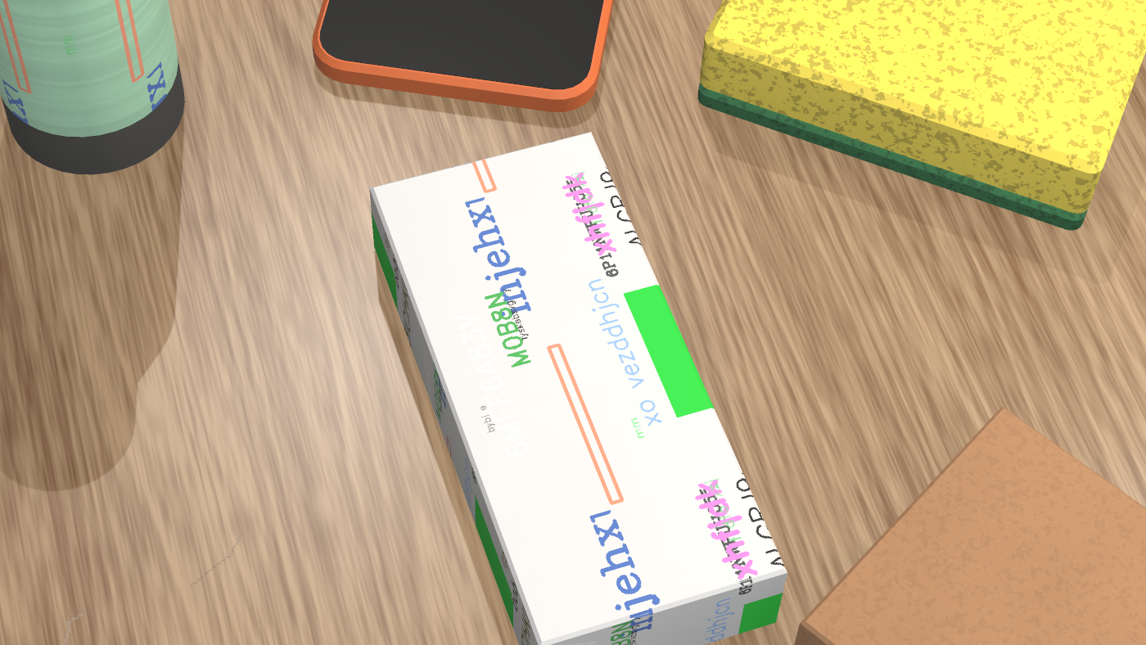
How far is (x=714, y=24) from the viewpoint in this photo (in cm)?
55.1

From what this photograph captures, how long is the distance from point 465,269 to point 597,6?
10.2 cm

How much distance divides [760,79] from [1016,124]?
0.208ft

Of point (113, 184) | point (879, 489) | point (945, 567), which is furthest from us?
point (113, 184)

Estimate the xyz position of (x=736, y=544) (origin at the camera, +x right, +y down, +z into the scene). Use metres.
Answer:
(0.034, 0.047, 0.470)

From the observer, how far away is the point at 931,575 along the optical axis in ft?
1.542

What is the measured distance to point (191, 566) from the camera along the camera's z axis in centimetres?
49.1

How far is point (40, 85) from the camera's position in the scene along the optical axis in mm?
524

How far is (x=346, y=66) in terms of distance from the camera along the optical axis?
0.563 metres

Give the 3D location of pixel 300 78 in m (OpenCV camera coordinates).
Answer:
(-0.070, -0.062, 0.570)

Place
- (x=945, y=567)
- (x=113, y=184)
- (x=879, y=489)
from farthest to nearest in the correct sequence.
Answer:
1. (x=113, y=184)
2. (x=879, y=489)
3. (x=945, y=567)

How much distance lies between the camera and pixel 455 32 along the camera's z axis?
57.0 cm

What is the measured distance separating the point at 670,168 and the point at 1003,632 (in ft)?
0.506

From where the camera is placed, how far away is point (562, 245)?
1.681ft

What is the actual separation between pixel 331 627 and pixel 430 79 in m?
0.151

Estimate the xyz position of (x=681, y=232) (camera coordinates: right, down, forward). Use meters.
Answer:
(0.027, -0.022, 0.546)

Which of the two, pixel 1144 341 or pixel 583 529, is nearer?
pixel 583 529

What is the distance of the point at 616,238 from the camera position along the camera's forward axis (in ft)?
1.685

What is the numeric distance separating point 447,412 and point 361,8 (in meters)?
0.131

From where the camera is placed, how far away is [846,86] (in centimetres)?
54.1

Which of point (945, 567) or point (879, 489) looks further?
point (879, 489)

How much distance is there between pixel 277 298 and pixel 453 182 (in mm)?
51
